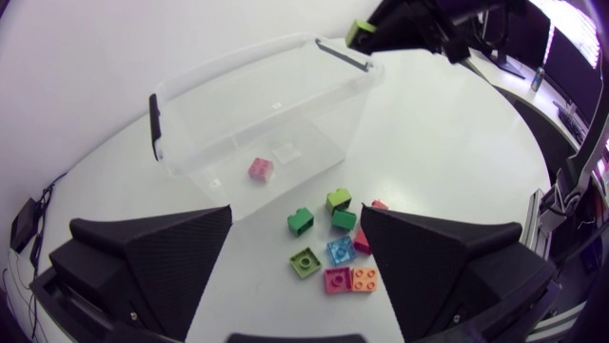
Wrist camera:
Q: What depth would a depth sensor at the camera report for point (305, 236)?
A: 0.291 m
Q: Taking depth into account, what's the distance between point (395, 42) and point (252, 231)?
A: 0.299 m
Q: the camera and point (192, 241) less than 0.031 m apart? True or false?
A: false
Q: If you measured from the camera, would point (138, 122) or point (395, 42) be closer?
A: point (395, 42)
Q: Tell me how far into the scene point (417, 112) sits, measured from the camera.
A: 0.459 m
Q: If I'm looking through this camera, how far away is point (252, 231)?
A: 0.300 m
